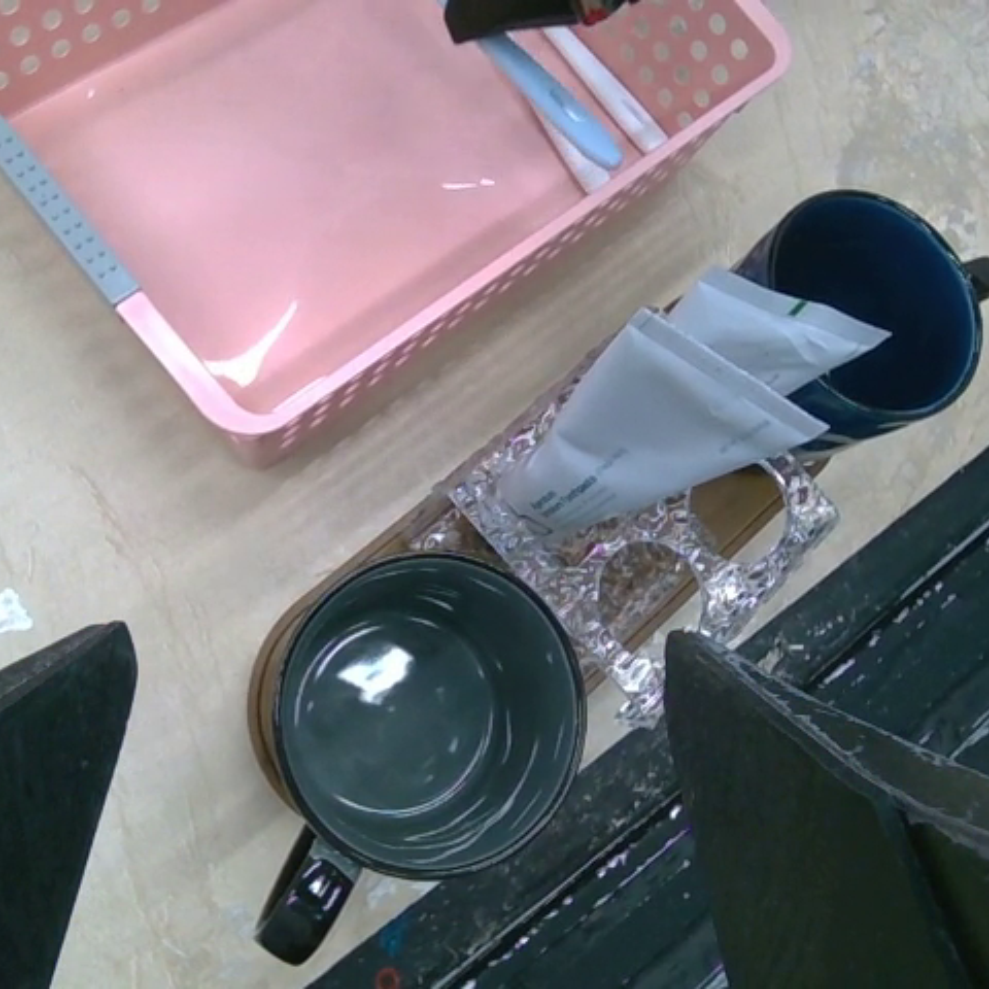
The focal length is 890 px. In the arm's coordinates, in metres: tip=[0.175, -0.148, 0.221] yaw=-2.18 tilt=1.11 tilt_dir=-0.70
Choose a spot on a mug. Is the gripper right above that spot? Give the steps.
Mug: pixel (433, 711)
Going straight down, the gripper lands at: (326, 694)
Offset right in the image ~ 0.040 m
Offset up in the image ~ -0.005 m
Image right, in the arm's axes = (cos(yaw), sin(yaw)) = (cos(-2.18), sin(-2.18)) = (-0.572, -0.820)
Image up, in the arm's axes = (-sin(yaw), cos(yaw)) = (0.820, -0.572)
Move = offset right * image right + offset up * image up = 0.040 * (-0.572, -0.820) + (-0.005) * (0.820, -0.572) = (-0.027, -0.030) m
Target = tip + move = (0.175, -0.148) + (-0.027, -0.030) = (0.148, -0.178) m
Distance to move = sqrt((-0.027)**2 + (-0.030)**2) = 0.040 m
Lined up (within 0.02 m)? 0.040 >= 0.02, so no
